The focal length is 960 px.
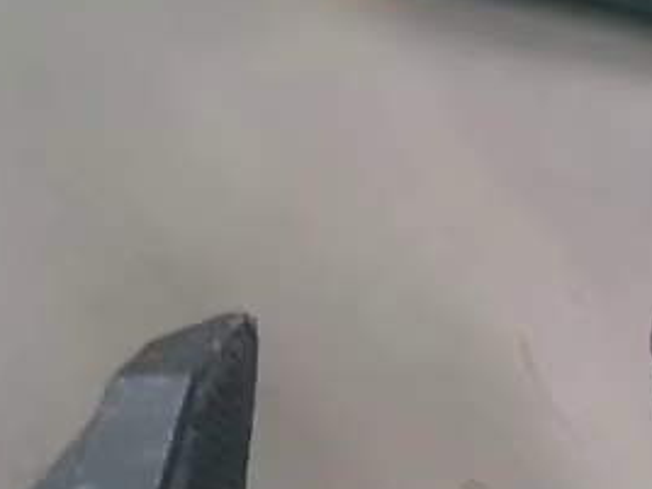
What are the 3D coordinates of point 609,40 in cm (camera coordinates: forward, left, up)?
(19.6, -5.8, 4.2)

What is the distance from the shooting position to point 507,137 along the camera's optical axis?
0.179m

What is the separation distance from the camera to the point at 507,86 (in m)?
0.186

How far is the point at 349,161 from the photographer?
17.2 centimetres

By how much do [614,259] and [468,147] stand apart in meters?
0.033

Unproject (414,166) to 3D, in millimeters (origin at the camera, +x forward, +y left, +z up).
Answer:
(173, -16, 14)

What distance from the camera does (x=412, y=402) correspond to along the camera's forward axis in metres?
0.143

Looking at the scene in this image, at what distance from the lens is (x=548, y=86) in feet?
0.615

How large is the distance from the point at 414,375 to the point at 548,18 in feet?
0.295

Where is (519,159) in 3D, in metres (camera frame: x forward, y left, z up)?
(0.177, -0.036, 0.016)

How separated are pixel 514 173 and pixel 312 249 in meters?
0.042

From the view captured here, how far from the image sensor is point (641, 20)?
19.7cm

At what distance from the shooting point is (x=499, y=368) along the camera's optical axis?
15.0cm

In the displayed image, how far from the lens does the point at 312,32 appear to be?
18.8cm

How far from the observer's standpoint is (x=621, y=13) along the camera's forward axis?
0.196m

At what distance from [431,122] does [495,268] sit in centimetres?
3.3
